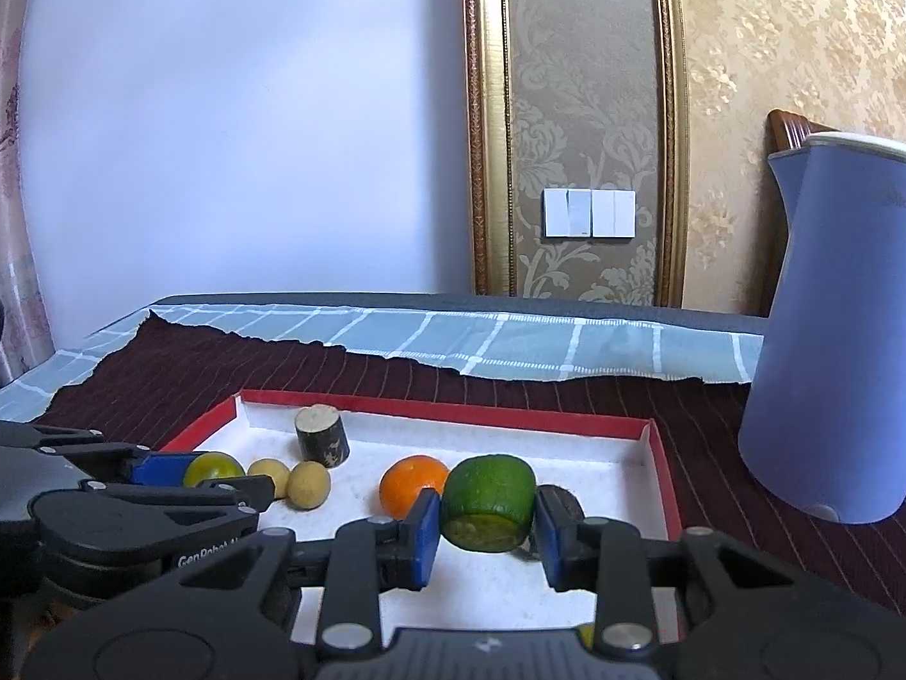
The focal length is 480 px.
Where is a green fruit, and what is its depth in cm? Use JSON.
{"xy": [486, 509], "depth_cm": 12.5}
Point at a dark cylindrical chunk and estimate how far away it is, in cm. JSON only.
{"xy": [319, 423], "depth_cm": 30.3}
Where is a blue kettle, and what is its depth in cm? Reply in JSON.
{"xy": [853, 394], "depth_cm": 21.5}
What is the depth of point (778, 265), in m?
0.879
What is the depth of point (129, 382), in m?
0.453
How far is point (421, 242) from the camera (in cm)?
93.8
